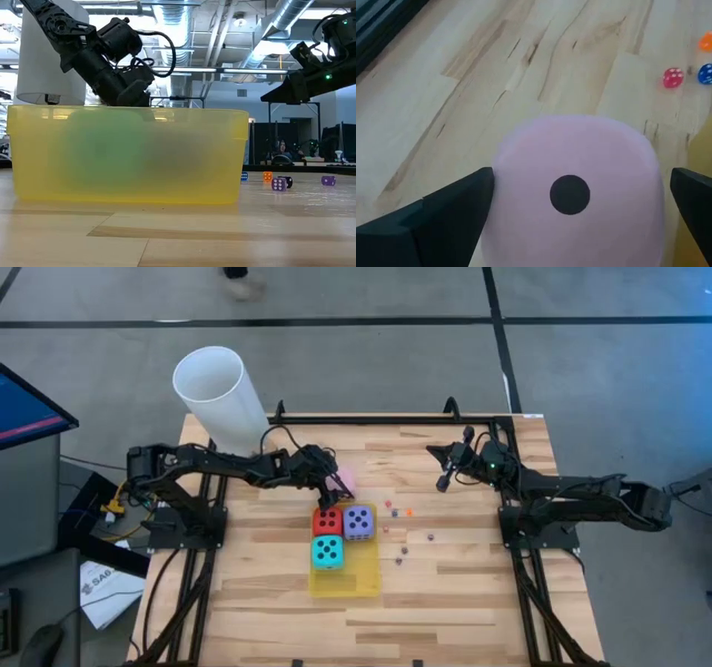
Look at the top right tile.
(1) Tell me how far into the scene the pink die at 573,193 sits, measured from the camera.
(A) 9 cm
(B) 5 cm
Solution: A
